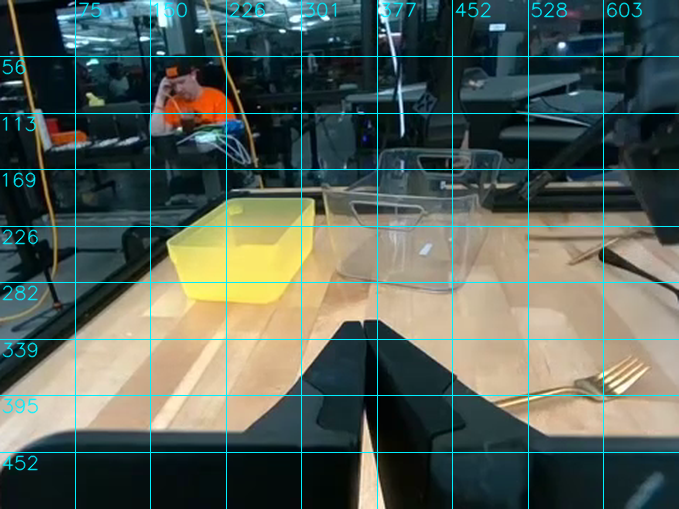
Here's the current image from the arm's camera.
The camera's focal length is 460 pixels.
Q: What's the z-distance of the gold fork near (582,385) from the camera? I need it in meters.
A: 0.34 m from the camera.
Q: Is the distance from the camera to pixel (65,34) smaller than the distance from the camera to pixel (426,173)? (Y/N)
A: N
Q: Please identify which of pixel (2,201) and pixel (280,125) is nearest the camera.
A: I'd say pixel (2,201).
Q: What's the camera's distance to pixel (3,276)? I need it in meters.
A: I'd estimate 2.78 m.
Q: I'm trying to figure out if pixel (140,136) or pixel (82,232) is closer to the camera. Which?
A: Pixel (140,136) sits closer.
